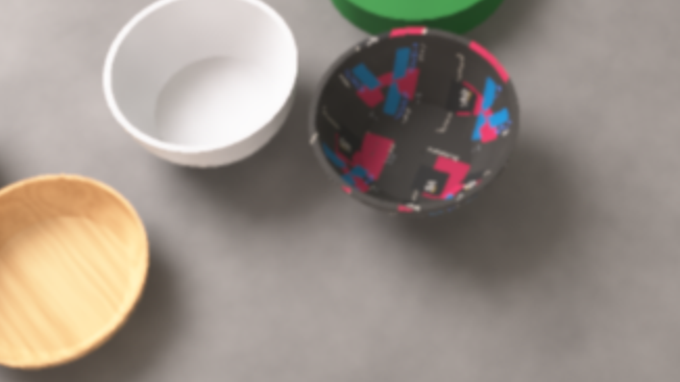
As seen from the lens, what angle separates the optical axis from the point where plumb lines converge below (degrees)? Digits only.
28

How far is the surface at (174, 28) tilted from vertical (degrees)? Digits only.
17

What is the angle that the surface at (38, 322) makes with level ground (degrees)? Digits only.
0

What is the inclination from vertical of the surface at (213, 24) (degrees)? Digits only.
21

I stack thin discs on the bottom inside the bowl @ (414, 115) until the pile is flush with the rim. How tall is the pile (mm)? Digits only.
37

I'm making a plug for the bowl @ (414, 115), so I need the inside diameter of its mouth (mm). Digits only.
101

